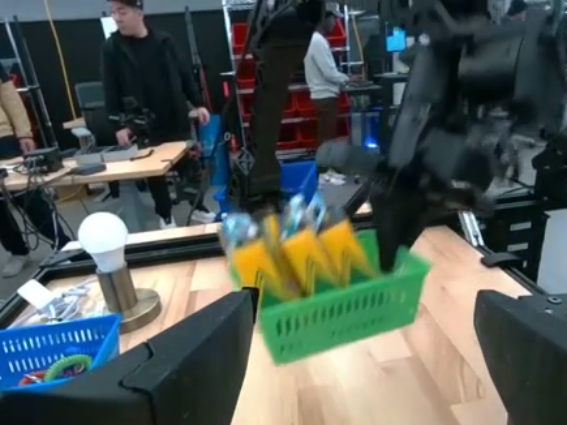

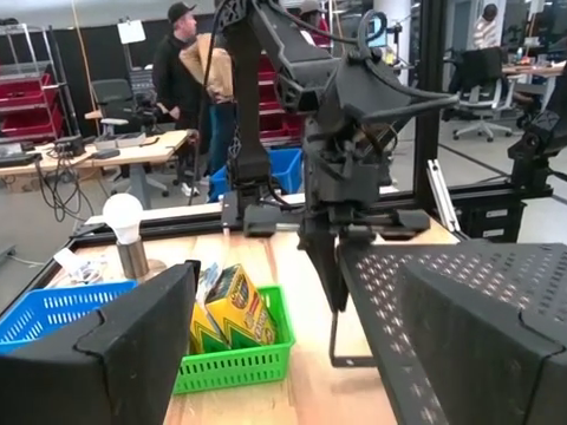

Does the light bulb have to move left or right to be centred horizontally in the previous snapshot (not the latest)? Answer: Right
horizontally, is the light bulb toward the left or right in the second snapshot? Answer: Left
